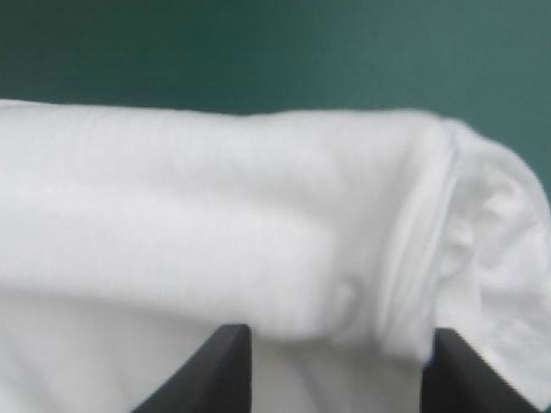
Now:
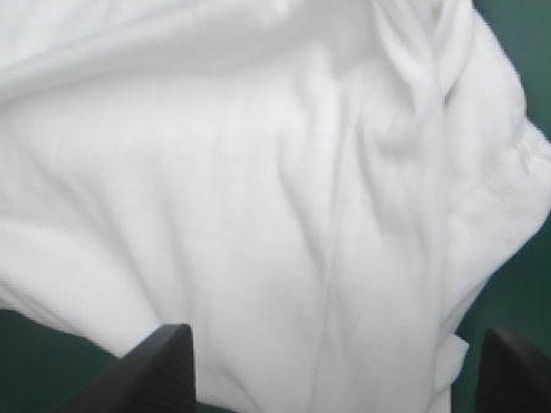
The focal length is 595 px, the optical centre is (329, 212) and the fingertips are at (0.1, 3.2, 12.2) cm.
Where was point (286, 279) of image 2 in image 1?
out of view
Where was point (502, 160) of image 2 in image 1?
[544, 292]
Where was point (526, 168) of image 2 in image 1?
out of view
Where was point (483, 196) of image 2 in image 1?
[524, 328]
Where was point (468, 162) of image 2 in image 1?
[505, 286]
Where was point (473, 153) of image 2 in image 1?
[512, 282]
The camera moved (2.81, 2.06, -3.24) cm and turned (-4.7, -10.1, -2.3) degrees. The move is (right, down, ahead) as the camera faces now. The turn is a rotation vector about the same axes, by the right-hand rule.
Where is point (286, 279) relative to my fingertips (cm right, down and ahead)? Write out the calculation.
Match in image 1: out of view, so can't triangulate
Depth by eye: about 19.0 cm
Right of the camera = (x - centre x) * depth / focal length = (286 - 329) * 19.0 / 595 = -1.4 cm
Down from the camera = (y - centre y) * depth / focal length = (279 - 212) * 19.0 / 595 = 2.1 cm
Offset = (right, down, depth) - fingertips = (-1.4, 2.1, 19.0) - (0.1, 3.2, 12.2) = (-1.5, -1.1, 6.8) cm
If I closed now, would that point be between the fingertips? no
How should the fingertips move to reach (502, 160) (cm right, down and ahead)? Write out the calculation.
Match in image 1: (544, 292)
Lens distortion: small
Corrected for the turn = (544, 292) rotated by (4.7, 10.1, 2.3) degrees = (667, 259)
Shift in x = 667 - 502 = 165 px
Pixels from centre = 667 - 329 = 338 px
Depth = (focal length * move right - pixels from centre * move ahead) / shift = (595 * 2.81 - 338 * (-3.24)) / 165 = (1671.95 - (-1095.12)) / 165 = 2767.07 / 165 = 16.8 cm
Right of the camera = (x - centre x) * depth / focal length = (502 - 329) * 16.8 / 595 = 4.9 cm
Down from the camera = (y - centre y) * depth / focal length = (160 - 212) * 16.8 / 595 = -1.5 cm
Offset = (right, down, depth) - fingertips = (4.9, -1.5, 16.8) - (0.1, 3.2, 12.2) = (4.8, -4.7, 4.6) cm
If I closed now, would that point be between the fingertips? no
